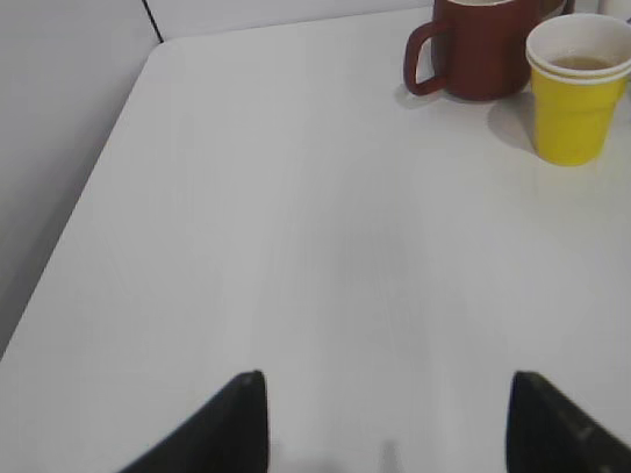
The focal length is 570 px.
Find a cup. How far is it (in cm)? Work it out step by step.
Location: (576, 98)
Edge pixels: (532, 69), (615, 104)
Apparent size = √((615 - 532)² + (104 - 69)²) = 90 px
Actual size ≈ 5.9 cm
Depth = focal length × actual size / apparent size = 570 × 5.9 / 90 = 37.4 cm
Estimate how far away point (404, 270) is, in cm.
37.0
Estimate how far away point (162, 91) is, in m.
0.558
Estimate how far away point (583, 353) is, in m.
0.314
